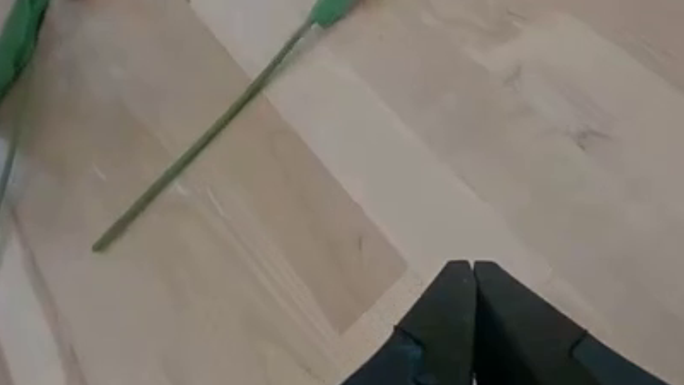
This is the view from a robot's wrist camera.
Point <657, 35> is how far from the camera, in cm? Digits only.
23.2
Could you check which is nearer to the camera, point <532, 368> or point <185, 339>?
point <532, 368>
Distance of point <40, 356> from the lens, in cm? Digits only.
36.6
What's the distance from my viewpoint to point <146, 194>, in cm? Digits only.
36.3
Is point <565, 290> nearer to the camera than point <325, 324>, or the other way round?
point <565, 290>
